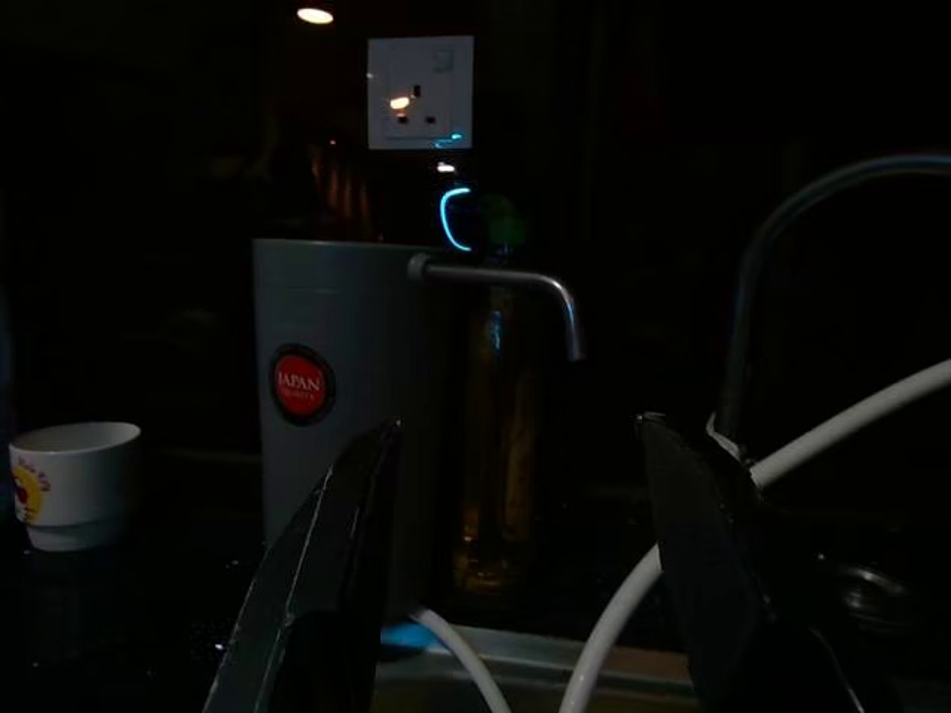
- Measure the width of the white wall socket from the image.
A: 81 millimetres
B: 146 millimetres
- A
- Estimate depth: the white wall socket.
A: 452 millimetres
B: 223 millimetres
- A
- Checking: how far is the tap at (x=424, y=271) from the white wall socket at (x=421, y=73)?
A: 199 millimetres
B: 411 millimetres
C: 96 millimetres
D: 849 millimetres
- A
